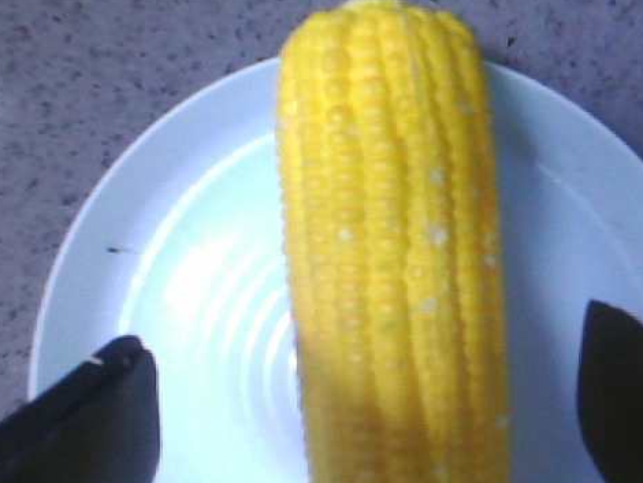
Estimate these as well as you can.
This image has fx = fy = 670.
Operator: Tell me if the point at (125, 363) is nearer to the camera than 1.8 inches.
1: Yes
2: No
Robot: 2
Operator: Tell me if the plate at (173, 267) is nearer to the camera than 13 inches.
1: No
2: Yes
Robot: 2
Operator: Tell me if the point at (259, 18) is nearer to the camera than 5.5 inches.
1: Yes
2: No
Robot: 2
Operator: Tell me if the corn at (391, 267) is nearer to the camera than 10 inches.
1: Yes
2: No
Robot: 1
